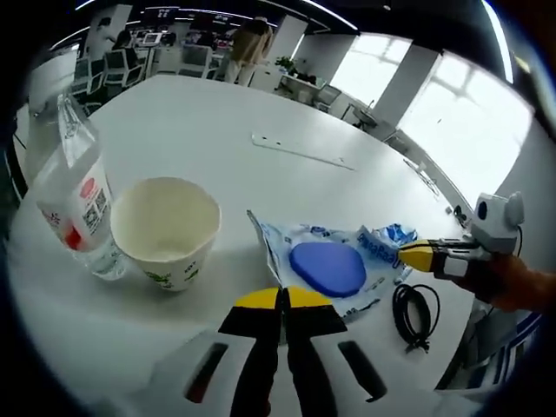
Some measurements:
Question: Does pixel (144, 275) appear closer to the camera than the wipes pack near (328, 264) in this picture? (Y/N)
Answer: Y.

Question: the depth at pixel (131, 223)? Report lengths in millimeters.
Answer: I'd say 93 millimeters.

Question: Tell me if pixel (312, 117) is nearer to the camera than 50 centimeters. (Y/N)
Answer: N.

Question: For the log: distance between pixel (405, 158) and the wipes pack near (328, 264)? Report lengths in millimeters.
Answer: It's about 1542 millimeters.

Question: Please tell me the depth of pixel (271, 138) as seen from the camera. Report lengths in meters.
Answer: Pixel (271, 138) sits about 0.396 meters away.

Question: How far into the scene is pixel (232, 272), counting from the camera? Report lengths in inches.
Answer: 6.5 inches.

